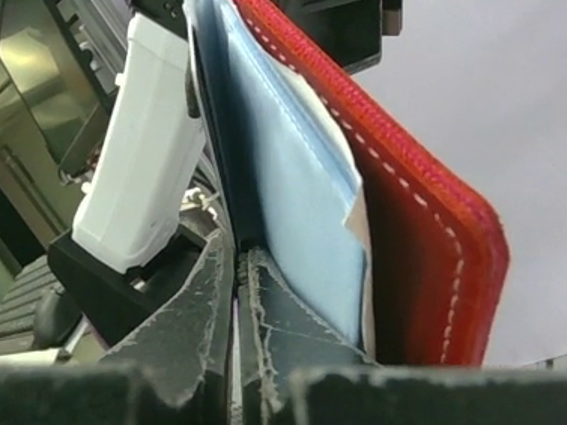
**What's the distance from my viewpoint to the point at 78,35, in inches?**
29.0

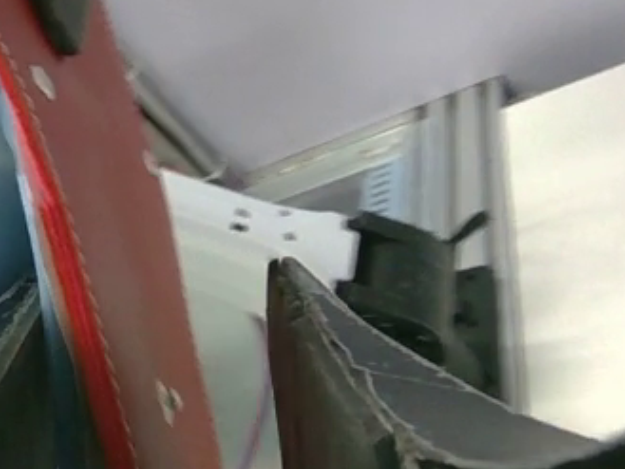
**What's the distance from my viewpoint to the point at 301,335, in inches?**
4.3

